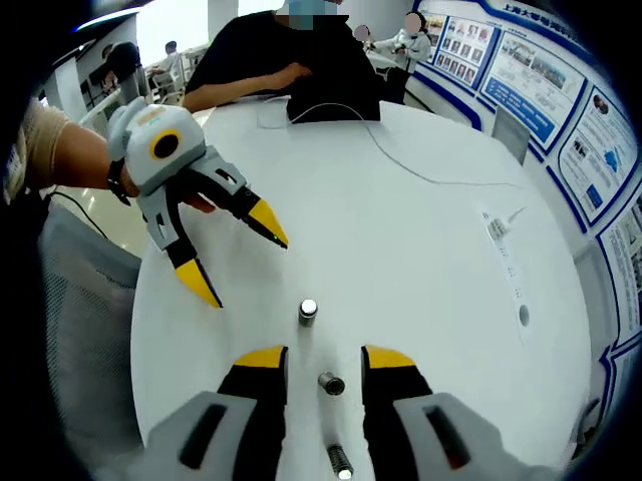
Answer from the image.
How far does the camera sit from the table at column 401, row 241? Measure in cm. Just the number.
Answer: 27.5
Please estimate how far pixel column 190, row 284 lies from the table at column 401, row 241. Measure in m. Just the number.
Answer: 0.254
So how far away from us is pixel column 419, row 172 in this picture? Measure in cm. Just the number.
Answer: 36.2
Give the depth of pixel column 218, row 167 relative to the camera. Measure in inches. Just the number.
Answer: 6.7
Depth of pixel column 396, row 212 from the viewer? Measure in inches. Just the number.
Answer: 11.8
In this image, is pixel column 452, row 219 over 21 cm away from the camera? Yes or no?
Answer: yes
